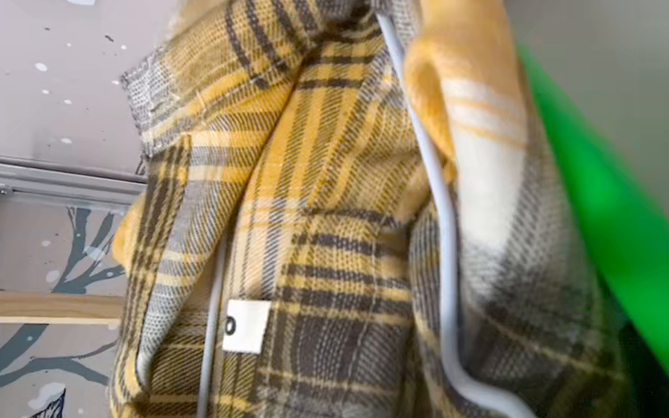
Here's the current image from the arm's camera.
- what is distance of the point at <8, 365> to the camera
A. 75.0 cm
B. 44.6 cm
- A. 75.0 cm
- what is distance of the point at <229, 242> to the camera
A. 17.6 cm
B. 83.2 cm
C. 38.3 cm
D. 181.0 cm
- A. 17.6 cm
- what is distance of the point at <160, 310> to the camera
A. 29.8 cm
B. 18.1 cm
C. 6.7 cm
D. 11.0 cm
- B. 18.1 cm
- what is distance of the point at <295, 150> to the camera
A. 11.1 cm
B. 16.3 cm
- B. 16.3 cm
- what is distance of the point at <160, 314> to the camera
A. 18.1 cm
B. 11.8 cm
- A. 18.1 cm
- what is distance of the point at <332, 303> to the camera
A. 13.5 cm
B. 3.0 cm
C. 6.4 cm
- A. 13.5 cm
